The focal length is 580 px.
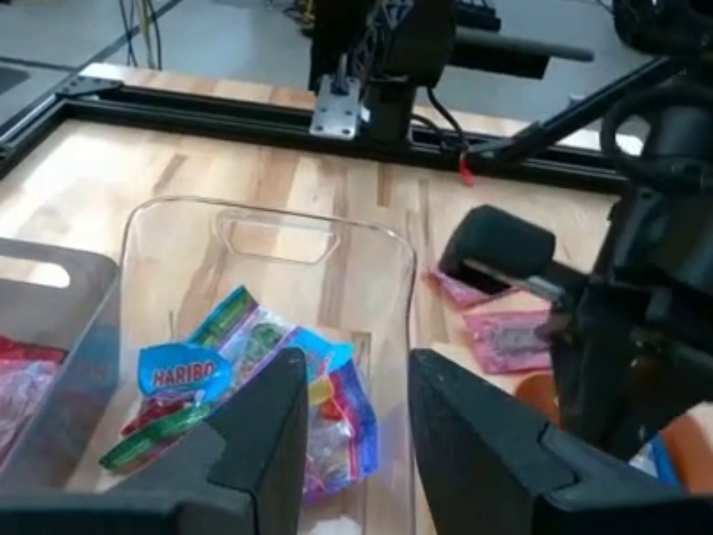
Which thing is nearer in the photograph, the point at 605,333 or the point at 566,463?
the point at 566,463

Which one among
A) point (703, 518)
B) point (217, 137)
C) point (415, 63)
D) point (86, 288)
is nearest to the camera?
point (703, 518)

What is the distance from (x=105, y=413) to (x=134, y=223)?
0.208 m

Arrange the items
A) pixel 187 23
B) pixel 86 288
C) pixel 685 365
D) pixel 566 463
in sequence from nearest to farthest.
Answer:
1. pixel 566 463
2. pixel 685 365
3. pixel 86 288
4. pixel 187 23

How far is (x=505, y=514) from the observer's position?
2.67 inches

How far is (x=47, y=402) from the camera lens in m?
0.243

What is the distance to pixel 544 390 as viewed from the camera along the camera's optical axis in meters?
0.345

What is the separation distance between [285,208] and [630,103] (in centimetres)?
32.4

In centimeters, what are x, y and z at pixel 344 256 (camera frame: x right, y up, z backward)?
(-1.2, 0.9, -50.2)

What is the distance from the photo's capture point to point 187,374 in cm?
32.5

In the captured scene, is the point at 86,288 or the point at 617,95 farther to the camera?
the point at 617,95

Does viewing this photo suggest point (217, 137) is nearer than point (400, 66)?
No

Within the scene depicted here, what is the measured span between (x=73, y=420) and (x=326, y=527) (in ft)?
0.474

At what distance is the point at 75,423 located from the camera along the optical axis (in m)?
0.288

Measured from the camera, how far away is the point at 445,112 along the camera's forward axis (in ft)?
2.227

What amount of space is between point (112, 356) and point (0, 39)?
360.0 centimetres

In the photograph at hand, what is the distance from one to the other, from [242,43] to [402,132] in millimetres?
3140

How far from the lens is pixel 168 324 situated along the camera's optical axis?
0.404 metres

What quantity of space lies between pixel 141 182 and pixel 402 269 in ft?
0.878

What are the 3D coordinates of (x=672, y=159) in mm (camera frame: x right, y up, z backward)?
(138, 48, -264)

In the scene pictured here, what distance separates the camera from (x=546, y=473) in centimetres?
6.3

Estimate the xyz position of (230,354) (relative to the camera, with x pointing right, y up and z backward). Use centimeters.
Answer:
(-7.8, -5.4, -35.0)

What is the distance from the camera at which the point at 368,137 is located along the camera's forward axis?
64.7 cm
